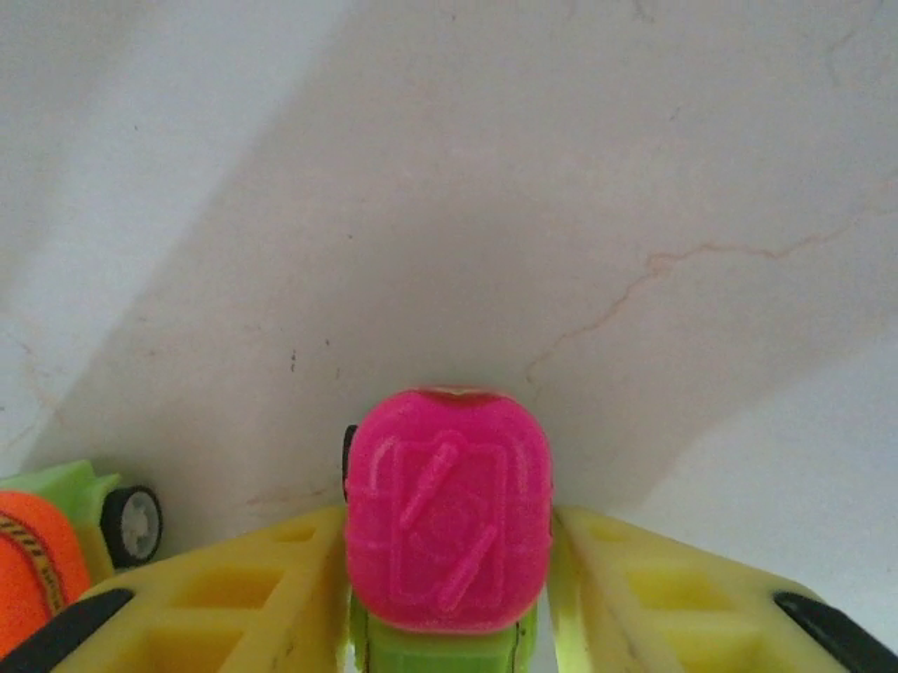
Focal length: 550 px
Shove the orange-topped truck @ 35,561 away from the pink-topped truck @ 446,525: does it go left or right in this picture?
left

Suppose the orange-topped truck @ 35,561 gets towed away from the pink-topped truck @ 446,525. Which side of the orange-topped truck @ 35,561 is at the back, right or left?
right

